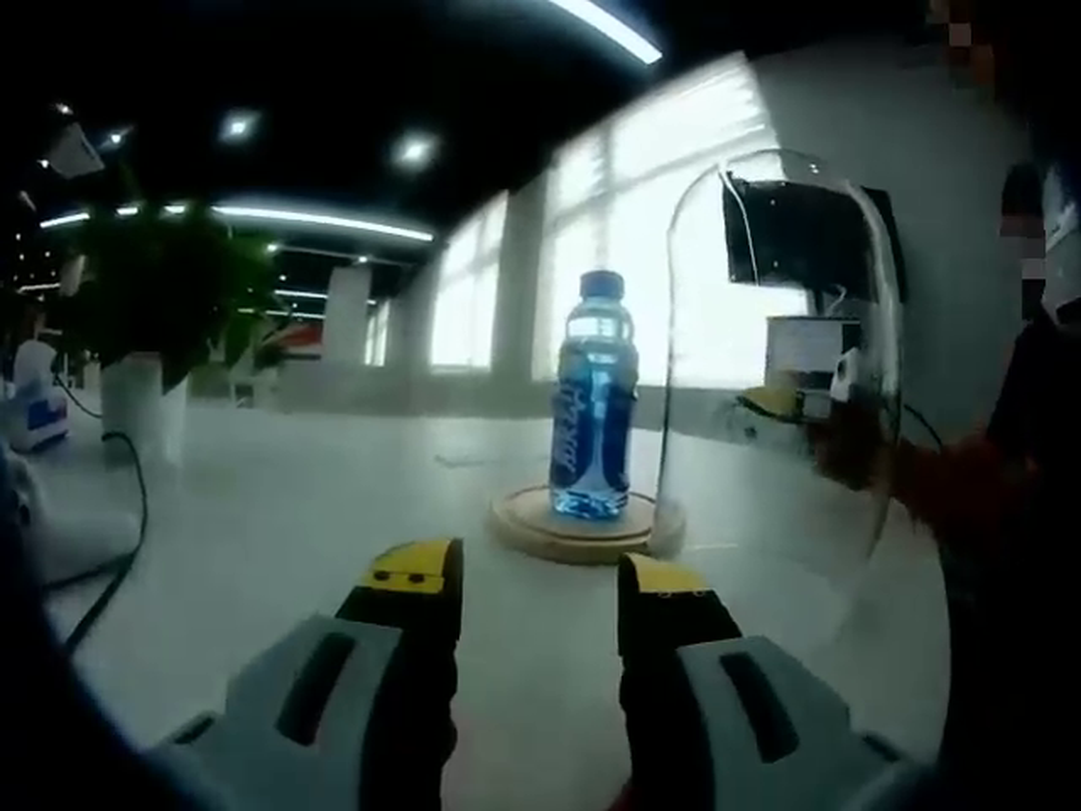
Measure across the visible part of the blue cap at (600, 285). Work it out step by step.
Real size ≈ 3.8 cm
Opposite edges: (580, 285), (624, 285)
Size in the image = 624 - 580 = 44 px
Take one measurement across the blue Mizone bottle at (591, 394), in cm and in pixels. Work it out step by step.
Real size ≈ 6.5 cm
Opposite edges: (556, 392), (634, 397)
Size in the image = sqrt((634 - 556)^2 + (397 - 392)^2) = 78 px
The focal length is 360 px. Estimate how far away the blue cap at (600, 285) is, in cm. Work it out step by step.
Distance = focal length * real size / size in the image = 360 * 3.8 / 44 = 31.1 cm
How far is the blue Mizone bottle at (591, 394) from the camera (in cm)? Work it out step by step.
Distance = focal length * real size / size in the image = 360 * 6.5 / 78 = 30.0 cm
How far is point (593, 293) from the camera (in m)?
0.295
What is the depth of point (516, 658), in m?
0.130
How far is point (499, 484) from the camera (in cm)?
43.4
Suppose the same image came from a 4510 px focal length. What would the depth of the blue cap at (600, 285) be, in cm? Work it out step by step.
Distance = focal length * real size / size in the image = 4510 * 3.8 / 44 = 389.5 cm
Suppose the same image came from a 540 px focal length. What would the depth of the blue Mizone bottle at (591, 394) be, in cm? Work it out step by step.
Distance = focal length * real size / size in the image = 540 * 6.5 / 78 = 45.0 cm
